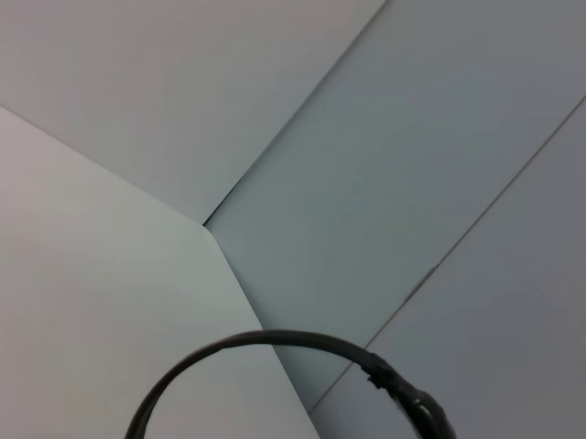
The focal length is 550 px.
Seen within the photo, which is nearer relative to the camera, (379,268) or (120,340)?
(120,340)

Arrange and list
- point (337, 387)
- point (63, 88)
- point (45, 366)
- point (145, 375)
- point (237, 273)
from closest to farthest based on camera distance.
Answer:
point (45, 366), point (145, 375), point (337, 387), point (63, 88), point (237, 273)

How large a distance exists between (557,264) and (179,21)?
1.739ft

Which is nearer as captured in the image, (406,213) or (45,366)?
(45,366)

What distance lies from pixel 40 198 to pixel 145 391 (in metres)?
0.25

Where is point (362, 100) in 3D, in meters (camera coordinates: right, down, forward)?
(0.087, -0.167, 0.767)

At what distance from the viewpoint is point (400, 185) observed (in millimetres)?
654

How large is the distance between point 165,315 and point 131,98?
0.34 metres

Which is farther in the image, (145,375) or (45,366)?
(145,375)

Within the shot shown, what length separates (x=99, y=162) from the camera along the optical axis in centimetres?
76.2

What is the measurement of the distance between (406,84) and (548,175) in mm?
250

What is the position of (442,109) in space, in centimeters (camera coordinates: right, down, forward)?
(17.0, -13.3, 66.0)

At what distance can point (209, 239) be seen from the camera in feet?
2.76

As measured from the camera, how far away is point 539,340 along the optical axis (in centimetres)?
47.2

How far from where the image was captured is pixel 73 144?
2.417 ft

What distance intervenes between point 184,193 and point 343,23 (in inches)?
13.58

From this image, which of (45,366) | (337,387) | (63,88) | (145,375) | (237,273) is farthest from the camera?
(237,273)

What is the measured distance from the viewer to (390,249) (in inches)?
24.60

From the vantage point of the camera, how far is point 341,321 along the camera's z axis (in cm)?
62.9

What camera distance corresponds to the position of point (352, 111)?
0.77 metres

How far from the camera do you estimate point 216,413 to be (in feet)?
1.50

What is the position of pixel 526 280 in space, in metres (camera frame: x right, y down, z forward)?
(0.204, 0.054, 0.503)

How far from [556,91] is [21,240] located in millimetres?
523
